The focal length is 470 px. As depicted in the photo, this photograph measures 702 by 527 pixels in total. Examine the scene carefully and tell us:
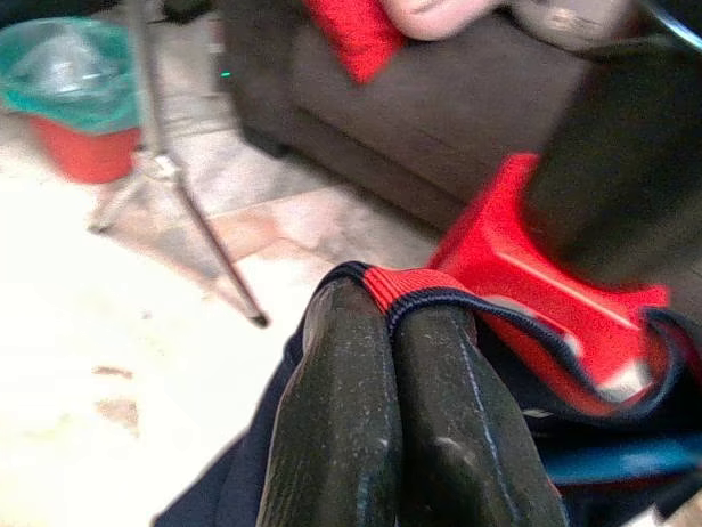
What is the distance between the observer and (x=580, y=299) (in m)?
0.587

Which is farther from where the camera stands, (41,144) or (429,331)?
(41,144)

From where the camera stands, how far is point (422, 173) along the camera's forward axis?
923 millimetres

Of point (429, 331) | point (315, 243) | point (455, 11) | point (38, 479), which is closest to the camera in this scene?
point (429, 331)

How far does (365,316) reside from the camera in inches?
2.73

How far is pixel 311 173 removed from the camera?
112.9cm

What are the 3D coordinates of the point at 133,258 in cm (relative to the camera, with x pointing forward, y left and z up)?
(88.0, 41.7, 1.0)

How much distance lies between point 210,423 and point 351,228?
515 mm

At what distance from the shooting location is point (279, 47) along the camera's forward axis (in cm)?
89.2

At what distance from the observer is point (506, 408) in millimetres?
60

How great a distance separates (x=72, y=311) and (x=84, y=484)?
0.290m

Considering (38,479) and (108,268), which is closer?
(38,479)

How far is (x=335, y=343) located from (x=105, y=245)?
3.086ft

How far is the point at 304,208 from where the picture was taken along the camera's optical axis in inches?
41.69

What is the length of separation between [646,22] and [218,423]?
0.763 metres

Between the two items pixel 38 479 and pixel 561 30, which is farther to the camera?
pixel 561 30

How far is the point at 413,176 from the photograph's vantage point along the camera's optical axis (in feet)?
3.096

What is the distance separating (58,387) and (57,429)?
0.222ft

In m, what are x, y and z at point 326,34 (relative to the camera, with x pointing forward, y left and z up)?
(0.813, 0.044, 0.405)

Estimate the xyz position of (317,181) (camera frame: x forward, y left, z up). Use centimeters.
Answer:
(111.8, 8.2, 19.7)

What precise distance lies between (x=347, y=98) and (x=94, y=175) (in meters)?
0.530

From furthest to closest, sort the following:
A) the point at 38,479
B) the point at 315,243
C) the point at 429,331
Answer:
the point at 315,243, the point at 38,479, the point at 429,331

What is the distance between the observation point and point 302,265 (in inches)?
38.00
